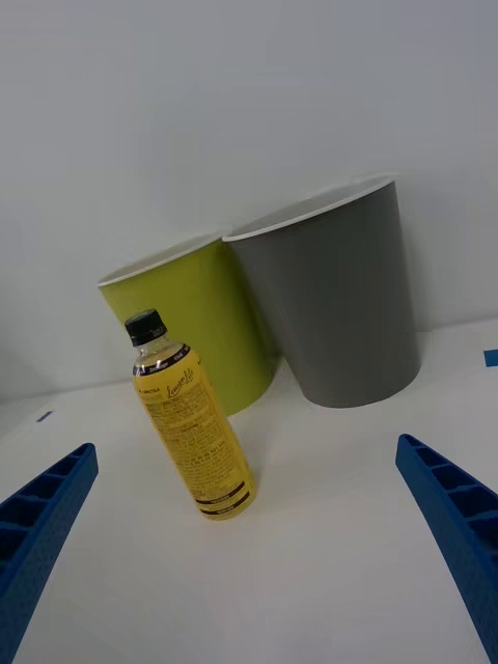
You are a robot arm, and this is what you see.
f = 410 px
Of the pair the yellow bottle at (192,436) and the light green bin at (206,300), the one farther out is the light green bin.
From the lens, the gray bin at (338,300) is about 418 mm away.
The camera is separated from the spot at pixel (321,156) by 525 mm.
Of the spot at pixel (237,603) and the spot at pixel (282,275), the lower depth value goes to the spot at pixel (237,603).
The distance between the lens and the spot at pixel (75,86) is 581 mm.
The spot at pixel (40,638) is at a depth of 340 mm.
Straight-line distance, the spot at pixel (334,615) to the gray bin at (338,300): 270 mm.
From the viewpoint of this photo, the spot at pixel (334,615) is 270 mm away.
